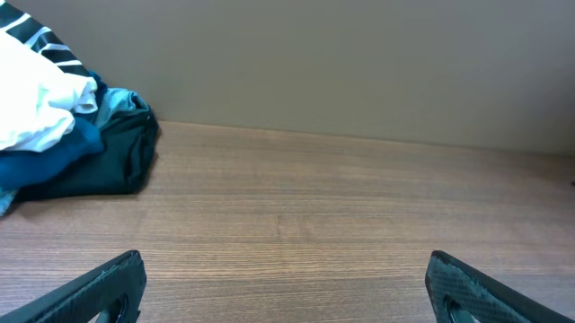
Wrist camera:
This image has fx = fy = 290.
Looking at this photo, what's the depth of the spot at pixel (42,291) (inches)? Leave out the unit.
9.8
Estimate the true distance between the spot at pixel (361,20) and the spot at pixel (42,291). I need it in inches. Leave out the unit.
22.6
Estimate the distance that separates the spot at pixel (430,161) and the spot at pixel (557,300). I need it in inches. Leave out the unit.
12.8
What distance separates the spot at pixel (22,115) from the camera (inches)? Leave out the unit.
12.0
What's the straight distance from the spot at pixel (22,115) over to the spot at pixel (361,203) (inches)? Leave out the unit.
17.0
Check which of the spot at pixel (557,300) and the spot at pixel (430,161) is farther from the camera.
spot at pixel (430,161)
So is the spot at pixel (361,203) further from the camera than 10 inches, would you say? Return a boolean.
true
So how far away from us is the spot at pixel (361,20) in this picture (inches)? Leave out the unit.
20.6
